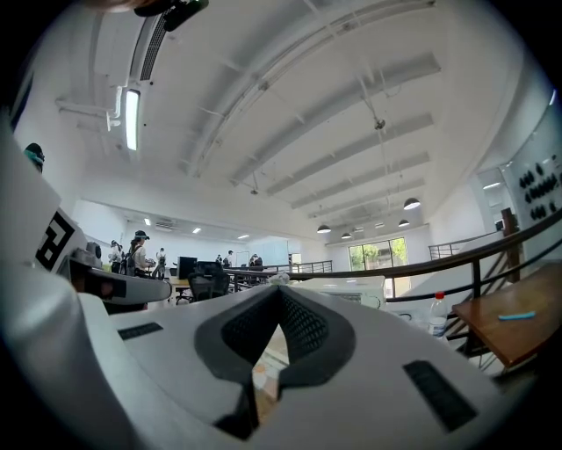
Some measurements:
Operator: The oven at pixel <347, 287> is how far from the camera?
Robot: 0.45 m
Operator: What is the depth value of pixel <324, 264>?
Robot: 5.95 m
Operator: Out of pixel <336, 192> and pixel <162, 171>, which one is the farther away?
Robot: Pixel <336, 192>
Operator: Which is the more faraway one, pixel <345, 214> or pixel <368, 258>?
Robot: Pixel <345, 214>
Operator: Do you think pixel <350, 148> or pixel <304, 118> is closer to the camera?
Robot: Pixel <304, 118>
